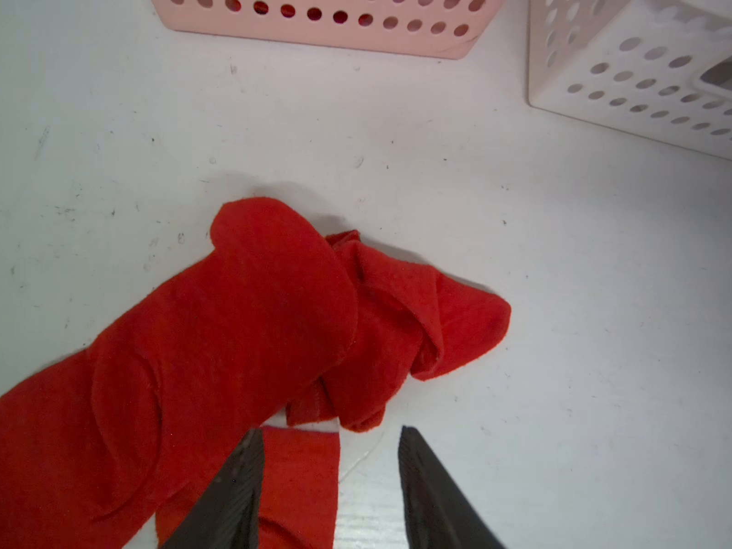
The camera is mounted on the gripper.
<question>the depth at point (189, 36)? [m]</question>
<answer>0.173 m</answer>
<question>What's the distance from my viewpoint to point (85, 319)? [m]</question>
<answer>0.138 m</answer>
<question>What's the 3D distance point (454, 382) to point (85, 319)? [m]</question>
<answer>0.193 m</answer>
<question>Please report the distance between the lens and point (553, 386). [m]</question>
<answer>0.190 m</answer>
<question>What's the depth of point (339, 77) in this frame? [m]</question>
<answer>0.192 m</answer>
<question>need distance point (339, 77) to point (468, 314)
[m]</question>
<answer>0.155 m</answer>
